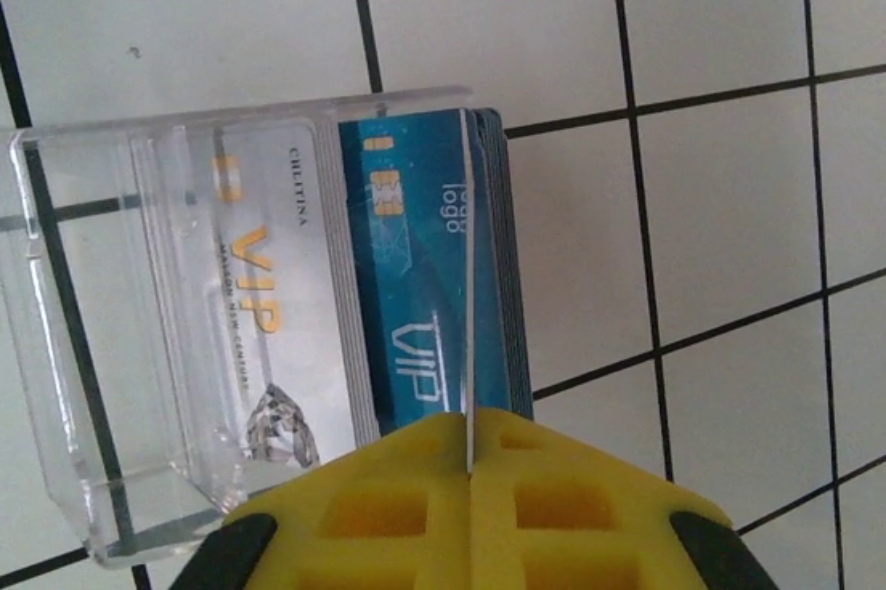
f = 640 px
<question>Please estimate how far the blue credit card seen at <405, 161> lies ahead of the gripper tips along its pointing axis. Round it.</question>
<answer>3 in</answer>
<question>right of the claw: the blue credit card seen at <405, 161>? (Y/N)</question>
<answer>N</answer>
